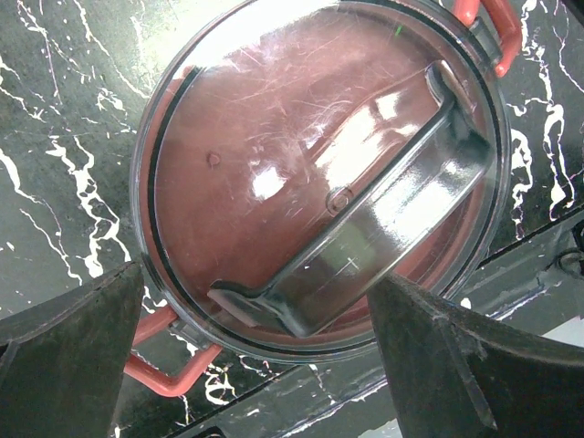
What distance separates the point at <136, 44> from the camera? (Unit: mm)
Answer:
271
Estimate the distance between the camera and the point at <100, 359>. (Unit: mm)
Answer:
106
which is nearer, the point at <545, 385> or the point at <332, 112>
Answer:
point at <545, 385>
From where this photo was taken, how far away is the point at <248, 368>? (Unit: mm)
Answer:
373
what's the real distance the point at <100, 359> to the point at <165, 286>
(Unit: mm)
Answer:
37
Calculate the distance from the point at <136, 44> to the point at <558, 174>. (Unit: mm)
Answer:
390
